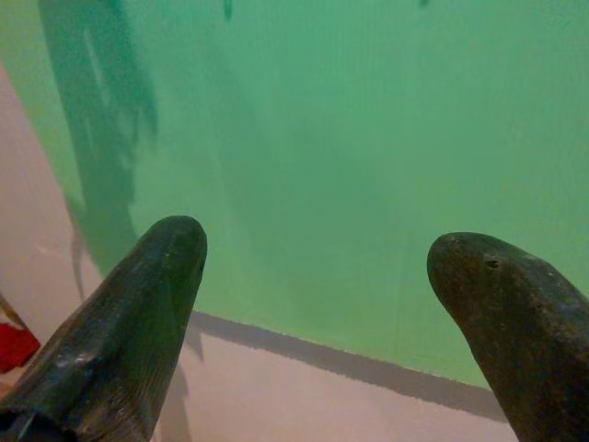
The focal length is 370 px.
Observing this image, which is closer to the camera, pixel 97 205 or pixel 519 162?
pixel 519 162

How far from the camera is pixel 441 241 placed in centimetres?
9.6

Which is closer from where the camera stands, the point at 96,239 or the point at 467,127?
the point at 467,127

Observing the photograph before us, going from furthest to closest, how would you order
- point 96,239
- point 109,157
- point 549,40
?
1. point 96,239
2. point 109,157
3. point 549,40

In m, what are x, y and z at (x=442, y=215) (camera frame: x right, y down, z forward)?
(0.085, -0.001, 0.215)

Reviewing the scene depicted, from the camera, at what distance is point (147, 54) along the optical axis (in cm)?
22.2

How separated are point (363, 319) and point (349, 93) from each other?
16.9 centimetres

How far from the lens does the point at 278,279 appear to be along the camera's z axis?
0.947 feet

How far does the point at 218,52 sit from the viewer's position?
20.7cm

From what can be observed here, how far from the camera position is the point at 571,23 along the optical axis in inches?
5.99

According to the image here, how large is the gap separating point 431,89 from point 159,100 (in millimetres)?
162

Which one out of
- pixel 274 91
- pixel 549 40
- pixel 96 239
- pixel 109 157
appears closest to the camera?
pixel 549 40

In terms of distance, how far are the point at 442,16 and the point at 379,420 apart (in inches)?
14.01

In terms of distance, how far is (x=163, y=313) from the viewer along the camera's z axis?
0.235 feet

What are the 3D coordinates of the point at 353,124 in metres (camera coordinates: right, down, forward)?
(0.032, -0.051, 0.204)

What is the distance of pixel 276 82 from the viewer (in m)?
0.21

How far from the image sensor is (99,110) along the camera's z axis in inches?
10.10

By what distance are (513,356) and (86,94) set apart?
11.08 inches

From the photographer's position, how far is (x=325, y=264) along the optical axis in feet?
0.87

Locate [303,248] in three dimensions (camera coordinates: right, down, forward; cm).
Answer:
(0.6, 2.2, 26.3)

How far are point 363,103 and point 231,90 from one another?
3.04 inches

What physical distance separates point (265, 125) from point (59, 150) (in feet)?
0.60
